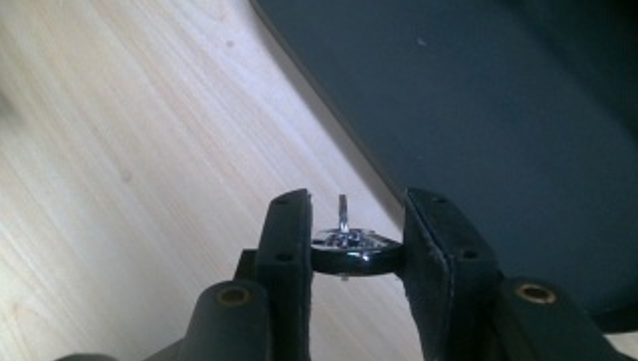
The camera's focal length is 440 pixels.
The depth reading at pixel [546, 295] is 7.1 cm.
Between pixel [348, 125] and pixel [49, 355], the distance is 18.4 cm.
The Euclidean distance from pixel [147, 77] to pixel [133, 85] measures 0.8 cm.
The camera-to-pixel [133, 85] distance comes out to 22.4 cm.
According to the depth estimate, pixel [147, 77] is 22.4 cm from the camera.
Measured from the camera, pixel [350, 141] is 21.7 cm away.
